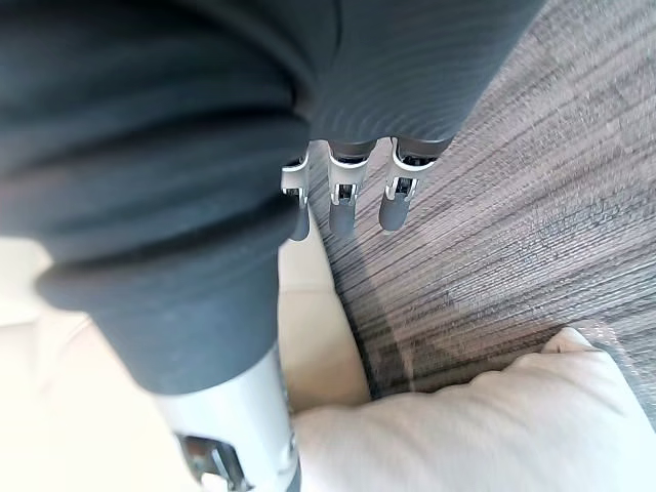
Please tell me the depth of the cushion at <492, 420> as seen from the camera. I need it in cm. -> 28
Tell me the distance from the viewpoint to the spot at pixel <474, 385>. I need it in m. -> 0.33
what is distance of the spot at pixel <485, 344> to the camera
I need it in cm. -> 38
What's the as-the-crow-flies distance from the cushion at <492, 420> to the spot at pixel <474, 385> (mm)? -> 50
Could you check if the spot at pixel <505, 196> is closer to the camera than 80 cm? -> Yes.
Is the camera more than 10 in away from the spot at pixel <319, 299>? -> Yes.
